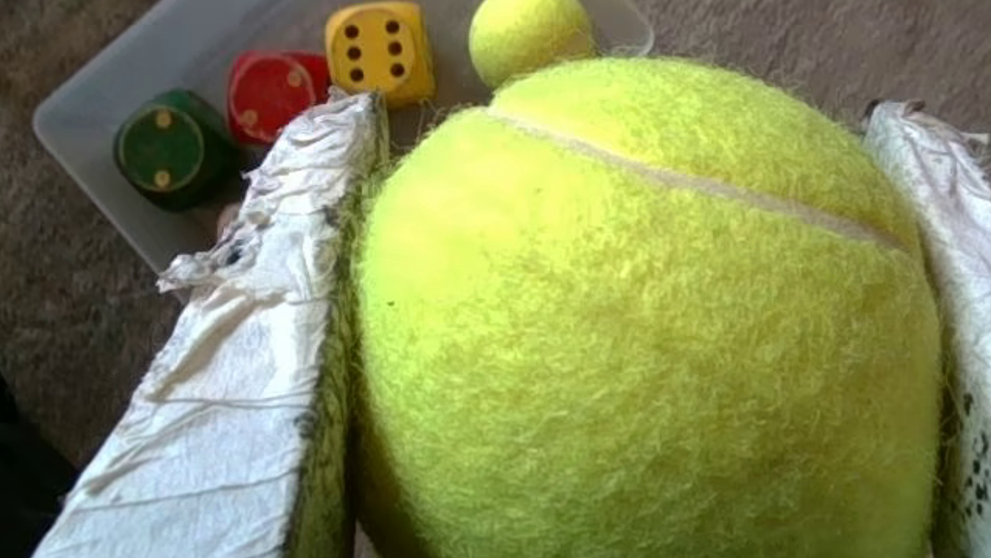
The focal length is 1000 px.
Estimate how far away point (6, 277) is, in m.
0.568
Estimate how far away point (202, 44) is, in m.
0.538
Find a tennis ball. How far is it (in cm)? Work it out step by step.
Pixel: (527, 28)
Edges: (470, 46), (583, 8)
Apparent span = √((583 − 470)² + (46 − 8)²) = 119 px
Real span ≈ 6.1 cm
Distance = focal length × real span / apparent span = 1000 × 6.1 / 119 = 51.3 cm
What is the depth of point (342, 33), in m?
0.514
